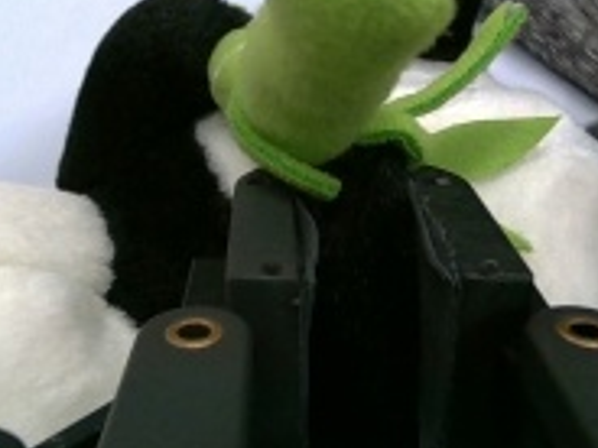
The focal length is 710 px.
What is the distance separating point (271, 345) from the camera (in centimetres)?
7.9

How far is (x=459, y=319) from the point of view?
0.256ft

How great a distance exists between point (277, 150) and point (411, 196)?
20 mm

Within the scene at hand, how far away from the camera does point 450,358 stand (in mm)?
81

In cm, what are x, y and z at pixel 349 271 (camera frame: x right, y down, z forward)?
(0.7, 0.6, 9.7)

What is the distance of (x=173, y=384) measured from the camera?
0.064 m

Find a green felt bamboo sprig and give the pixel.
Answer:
(326,40)

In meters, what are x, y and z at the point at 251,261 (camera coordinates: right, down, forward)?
(-0.005, 0.004, 0.080)

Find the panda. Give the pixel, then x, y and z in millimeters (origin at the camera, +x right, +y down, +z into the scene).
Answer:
[362,235], at (9, 1, 97)

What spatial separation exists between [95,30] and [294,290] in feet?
0.853

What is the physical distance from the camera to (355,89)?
8.7cm

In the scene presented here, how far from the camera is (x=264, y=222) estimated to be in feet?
0.293

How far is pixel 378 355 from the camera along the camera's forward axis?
0.096 metres

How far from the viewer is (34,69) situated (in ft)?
0.940
